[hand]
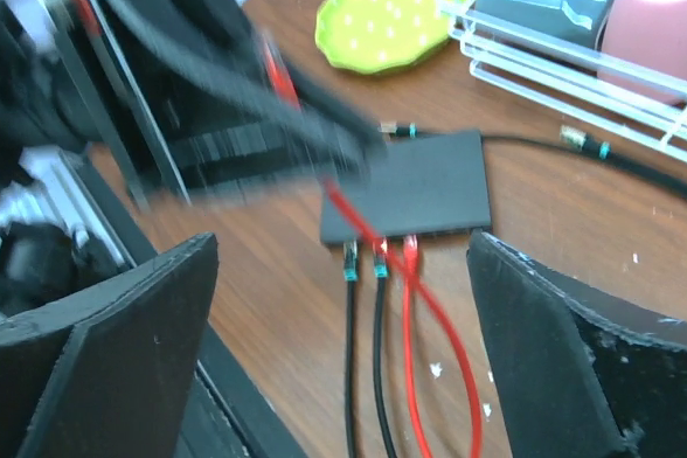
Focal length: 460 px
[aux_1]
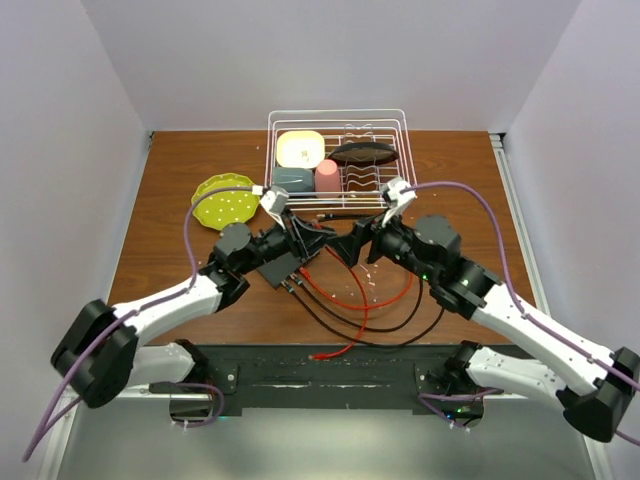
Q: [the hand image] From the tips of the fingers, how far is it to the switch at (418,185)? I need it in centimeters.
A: About 28.8 centimeters from the switch at (418,185).
